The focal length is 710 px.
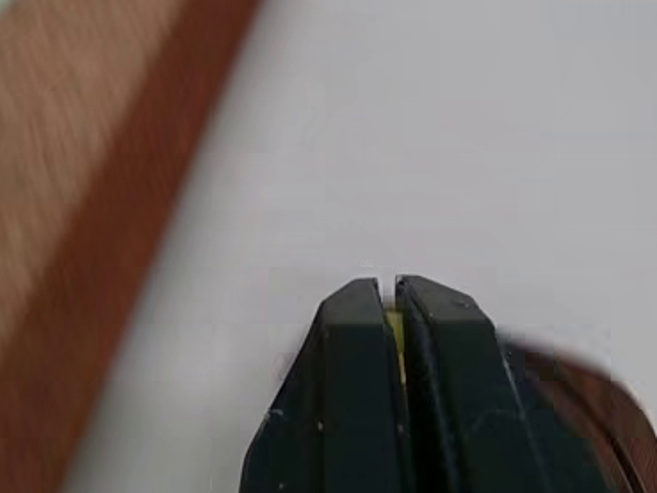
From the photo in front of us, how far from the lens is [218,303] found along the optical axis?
0.147 metres

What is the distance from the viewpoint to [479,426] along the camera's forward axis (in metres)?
0.064

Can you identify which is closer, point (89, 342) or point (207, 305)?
point (89, 342)

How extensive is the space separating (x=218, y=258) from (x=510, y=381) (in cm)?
9.4

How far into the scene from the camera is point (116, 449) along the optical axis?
0.412 feet

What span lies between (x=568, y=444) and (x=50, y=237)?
0.327 ft

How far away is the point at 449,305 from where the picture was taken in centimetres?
8.2

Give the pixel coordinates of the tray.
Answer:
(611, 435)

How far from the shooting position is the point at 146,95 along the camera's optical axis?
0.501 feet

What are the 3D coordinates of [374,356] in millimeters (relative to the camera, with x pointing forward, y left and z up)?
(72, -5, -11)

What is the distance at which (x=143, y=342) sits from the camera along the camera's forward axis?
137 millimetres

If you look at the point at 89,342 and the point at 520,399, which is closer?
the point at 520,399

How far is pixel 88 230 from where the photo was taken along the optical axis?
13.1 centimetres

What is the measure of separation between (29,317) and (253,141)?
7.4cm

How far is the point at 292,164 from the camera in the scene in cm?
17.4

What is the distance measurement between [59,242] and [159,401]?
3.5 centimetres

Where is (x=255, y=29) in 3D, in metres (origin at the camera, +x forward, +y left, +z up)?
(0.193, 0.020, 0.061)

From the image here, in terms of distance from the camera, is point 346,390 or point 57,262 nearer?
point 346,390
